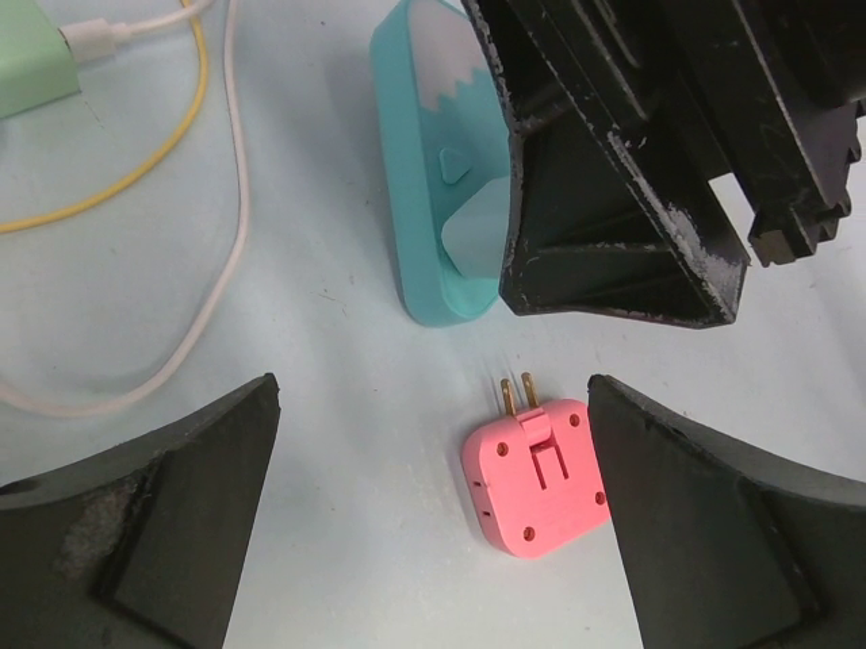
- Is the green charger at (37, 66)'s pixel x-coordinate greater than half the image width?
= no
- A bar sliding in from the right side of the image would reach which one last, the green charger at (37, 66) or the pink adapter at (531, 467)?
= the green charger
